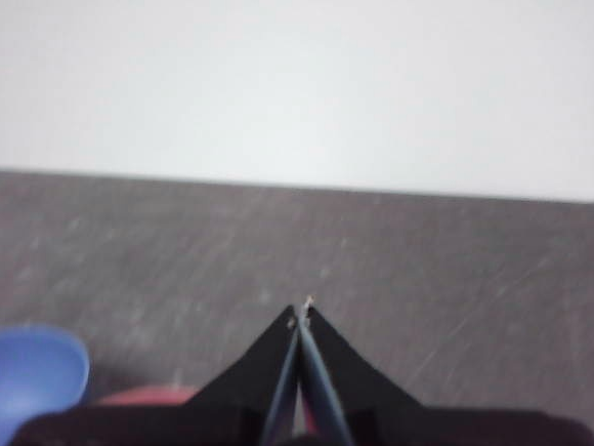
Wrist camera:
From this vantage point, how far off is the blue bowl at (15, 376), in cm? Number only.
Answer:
39.0
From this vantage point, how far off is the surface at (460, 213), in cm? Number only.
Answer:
71.9
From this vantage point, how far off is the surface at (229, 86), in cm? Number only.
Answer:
78.5
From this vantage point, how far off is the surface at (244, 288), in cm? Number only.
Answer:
55.9
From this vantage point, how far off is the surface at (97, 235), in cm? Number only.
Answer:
68.4
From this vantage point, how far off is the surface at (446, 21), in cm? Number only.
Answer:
67.6
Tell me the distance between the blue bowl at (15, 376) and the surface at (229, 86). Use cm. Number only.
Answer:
54.8
